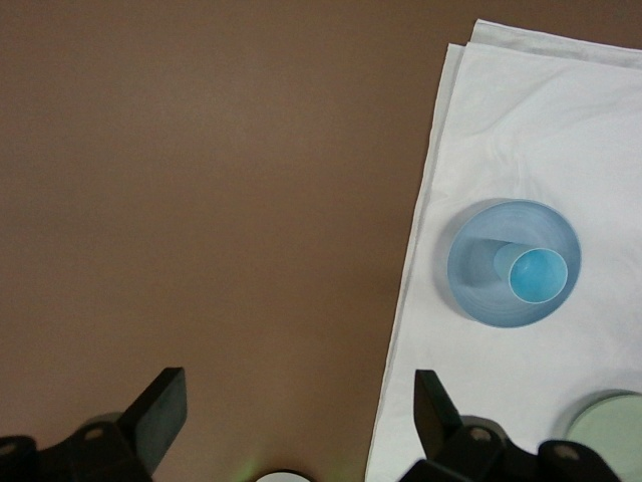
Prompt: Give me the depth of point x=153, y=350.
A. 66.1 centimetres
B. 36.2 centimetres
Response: A.

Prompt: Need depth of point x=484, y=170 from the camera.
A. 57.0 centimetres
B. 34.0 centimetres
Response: A.

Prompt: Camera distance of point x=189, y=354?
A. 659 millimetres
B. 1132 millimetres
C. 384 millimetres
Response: A.

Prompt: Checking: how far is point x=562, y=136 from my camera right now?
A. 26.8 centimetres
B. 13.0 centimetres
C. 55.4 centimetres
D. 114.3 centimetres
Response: C.

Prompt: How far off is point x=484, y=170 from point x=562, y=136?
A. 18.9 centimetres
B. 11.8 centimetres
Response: B.

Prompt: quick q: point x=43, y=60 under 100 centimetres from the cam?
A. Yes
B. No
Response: A.

